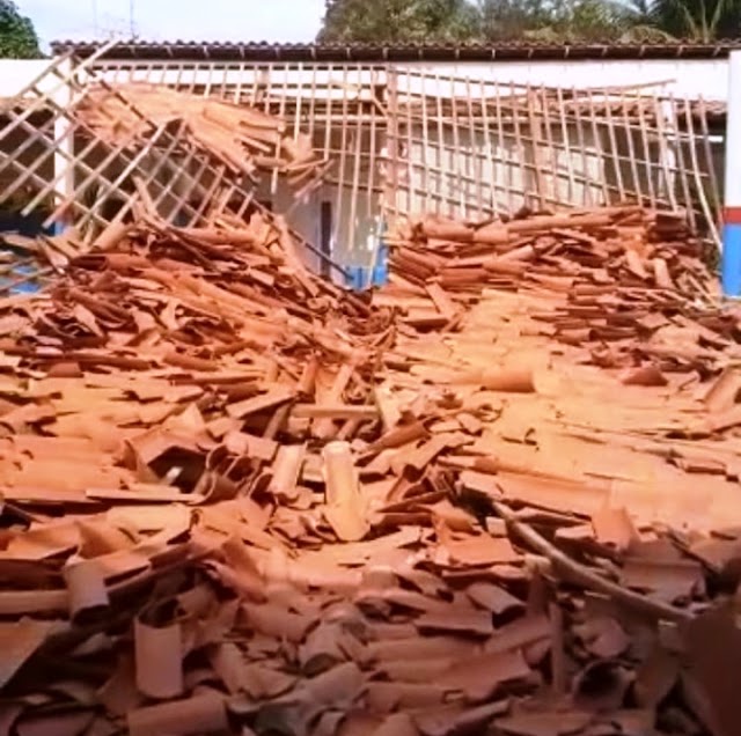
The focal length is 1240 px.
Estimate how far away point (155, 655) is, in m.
2.873
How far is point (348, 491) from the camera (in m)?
4.145
